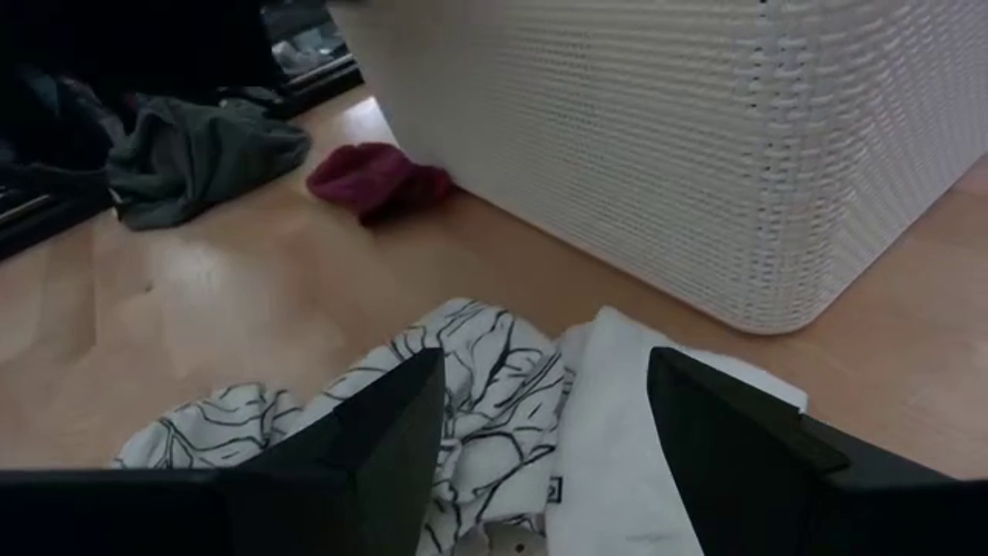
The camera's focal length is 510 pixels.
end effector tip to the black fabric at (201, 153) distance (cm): 44.5
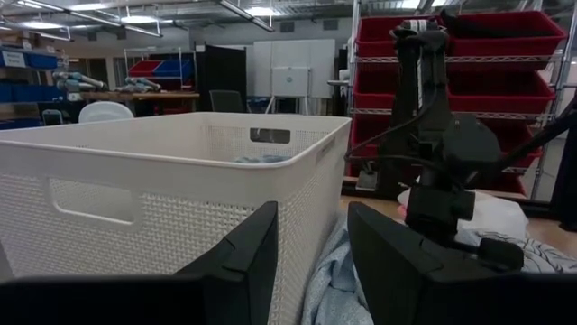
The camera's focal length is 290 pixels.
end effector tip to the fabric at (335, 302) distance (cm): 21.1
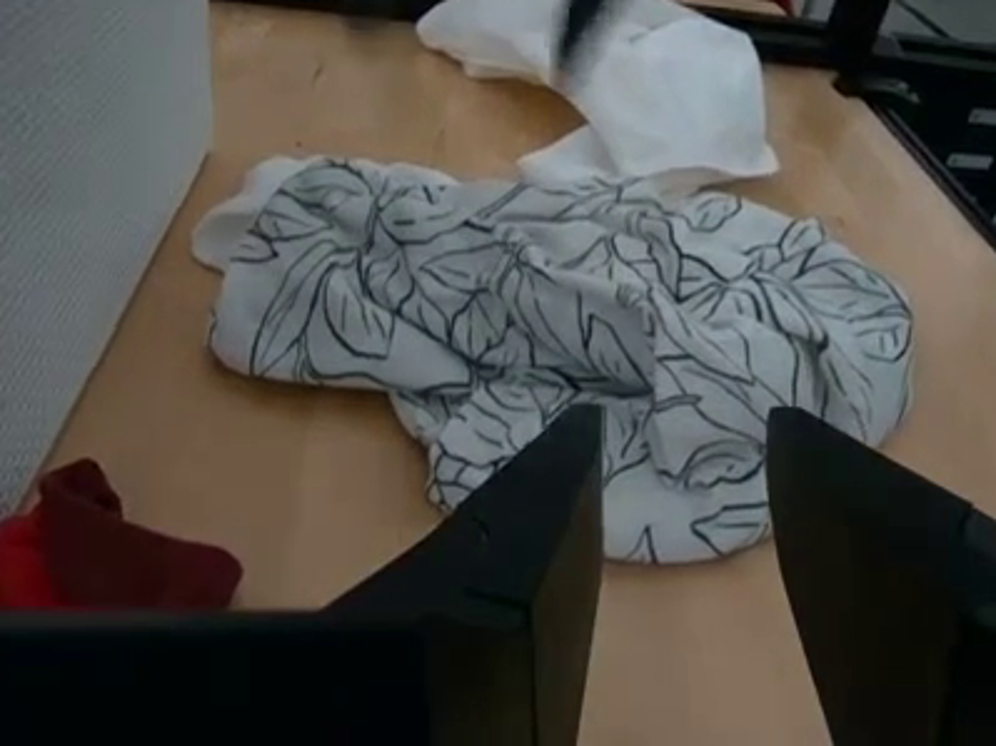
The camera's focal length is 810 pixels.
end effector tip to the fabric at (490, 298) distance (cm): 21.2
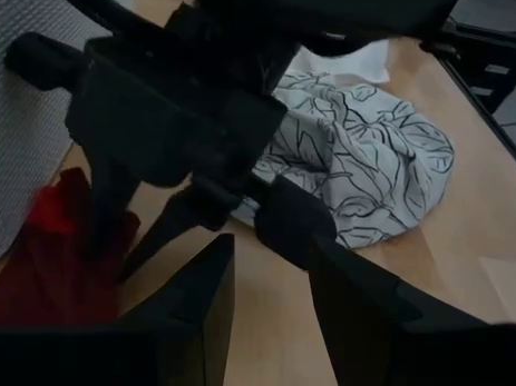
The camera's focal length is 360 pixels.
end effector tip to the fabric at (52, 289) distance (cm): 14.3
